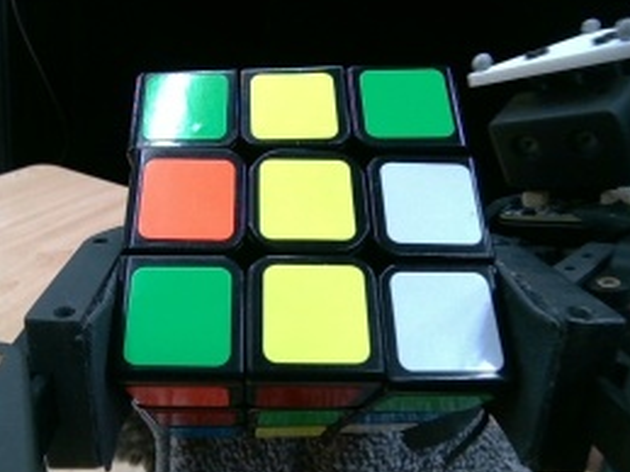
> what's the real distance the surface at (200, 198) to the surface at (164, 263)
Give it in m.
0.013m
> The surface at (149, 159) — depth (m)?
0.092m
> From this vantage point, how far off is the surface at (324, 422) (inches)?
3.8in
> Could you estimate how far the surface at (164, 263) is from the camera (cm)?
8.4cm
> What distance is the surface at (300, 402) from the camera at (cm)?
8.7cm
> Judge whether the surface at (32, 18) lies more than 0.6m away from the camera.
yes
